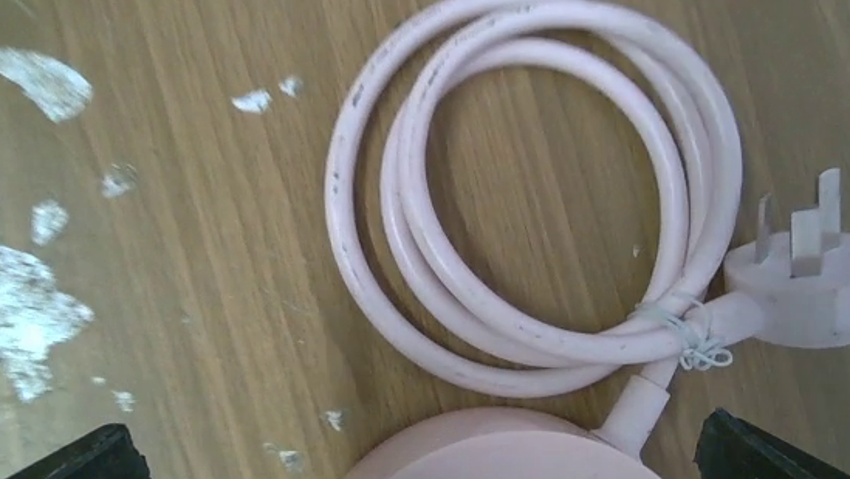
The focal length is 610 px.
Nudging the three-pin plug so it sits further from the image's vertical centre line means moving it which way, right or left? Right.
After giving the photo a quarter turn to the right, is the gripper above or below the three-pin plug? Above.
